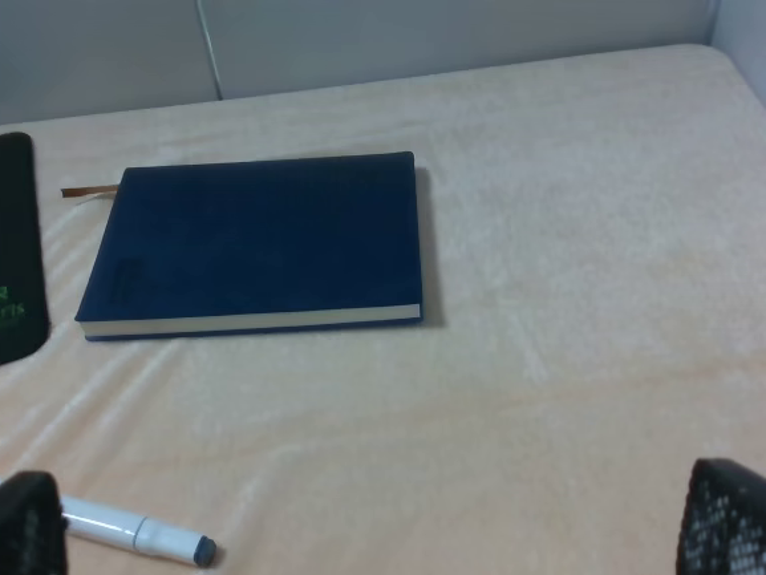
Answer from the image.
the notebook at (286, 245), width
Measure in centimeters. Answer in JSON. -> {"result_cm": 20.8}
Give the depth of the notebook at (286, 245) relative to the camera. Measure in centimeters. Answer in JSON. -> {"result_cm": 52.2}
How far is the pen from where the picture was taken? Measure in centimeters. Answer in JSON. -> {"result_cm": 39.3}
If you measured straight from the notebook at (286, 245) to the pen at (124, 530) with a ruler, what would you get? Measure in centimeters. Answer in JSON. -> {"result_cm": 20.9}
